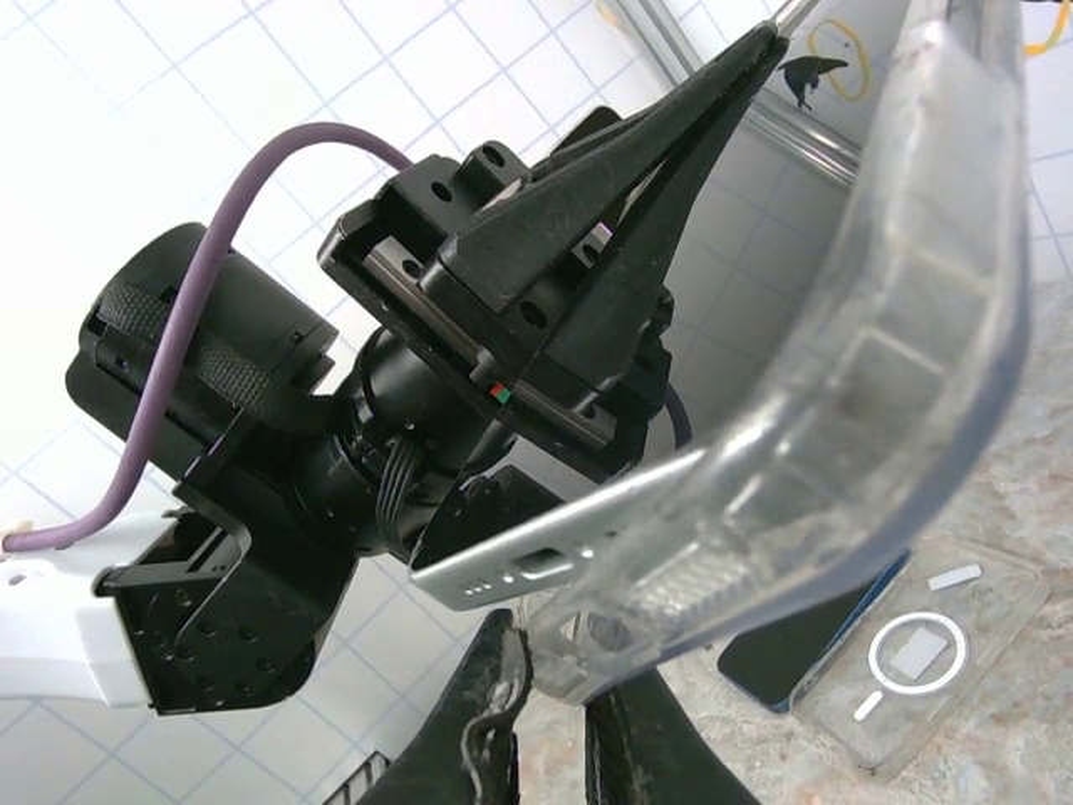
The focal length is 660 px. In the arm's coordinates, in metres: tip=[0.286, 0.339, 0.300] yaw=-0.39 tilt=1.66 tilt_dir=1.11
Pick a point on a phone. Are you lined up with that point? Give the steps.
Phone: at (765, 661)
Where the gripper would land if it went straight down: below the picture
Error right in the picture: about -0.045 m
Error up in the picture: about 0.280 m
Picture right, in the arm's axes = (cos(yaw), sin(yaw)) = (cos(-0.39), sin(-0.39)) = (0.925, -0.380)
Picture up, in the arm's axes = (-sin(yaw), cos(yaw)) = (0.380, 0.925)
Move = error right * picture right + error up * picture up = -0.045 * (0.925, -0.380) + 0.280 * (0.380, 0.925) = (0.065, 0.276) m
New position = tip + move = (0.286, 0.339) + (0.065, 0.276) = (0.351, 0.615) m
Distance to move = sqrt(0.065^2 + 0.276^2) = 0.284 m
Lined up (within 0.02 m)? 0.284 >= 0.02, so no
